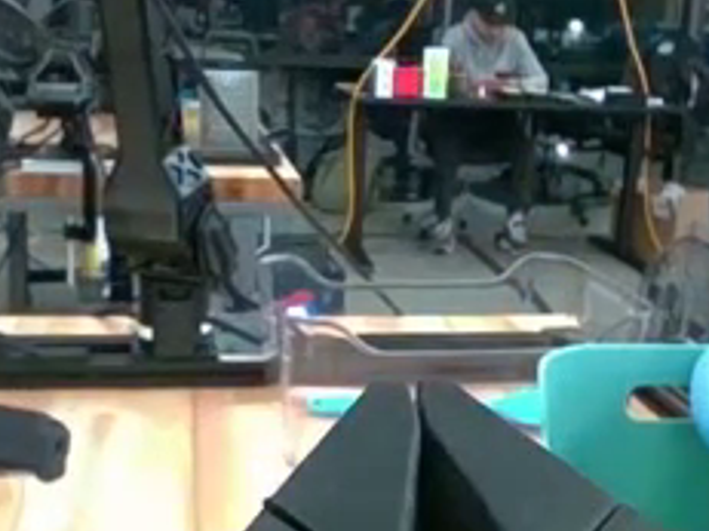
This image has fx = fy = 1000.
The depth of the spot at (342, 69) is 15.0 feet.
The depth of the spot at (468, 517) is 0.3 feet.
The depth of the spot at (587, 145) is 15.7 feet.
The depth of the spot at (333, 375) is 2.6 feet.
The depth of the spot at (191, 474) is 2.1 feet.
The depth of the spot at (704, 56) is 15.7 feet.
Relative to the camera, the spot at (483, 72) sits at a depth of 14.6 feet.
